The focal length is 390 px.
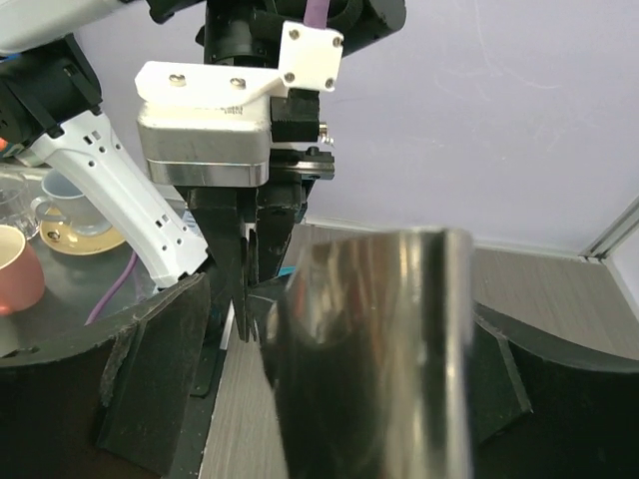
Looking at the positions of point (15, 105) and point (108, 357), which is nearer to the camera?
point (108, 357)

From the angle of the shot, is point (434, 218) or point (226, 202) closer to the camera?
point (226, 202)

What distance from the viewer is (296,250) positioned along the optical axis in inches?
27.10

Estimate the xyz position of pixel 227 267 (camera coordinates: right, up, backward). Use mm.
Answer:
(-52, -16, -216)

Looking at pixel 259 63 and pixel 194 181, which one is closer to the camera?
pixel 194 181

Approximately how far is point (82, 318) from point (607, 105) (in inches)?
33.36

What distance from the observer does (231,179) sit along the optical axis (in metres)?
0.14

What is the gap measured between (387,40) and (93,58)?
1.511 ft

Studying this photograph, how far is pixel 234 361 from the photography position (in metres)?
0.54

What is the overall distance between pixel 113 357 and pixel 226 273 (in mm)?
133

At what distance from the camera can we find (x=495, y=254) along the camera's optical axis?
75.0 centimetres

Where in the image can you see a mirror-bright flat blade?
(379,379)

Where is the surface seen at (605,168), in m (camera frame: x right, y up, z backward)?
(0.505, 0.126, -0.687)

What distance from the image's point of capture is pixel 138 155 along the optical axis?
744 mm

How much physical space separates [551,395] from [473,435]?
29 mm

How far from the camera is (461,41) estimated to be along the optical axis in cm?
54.8

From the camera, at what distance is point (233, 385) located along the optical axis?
51.5cm

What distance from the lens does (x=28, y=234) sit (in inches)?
24.35
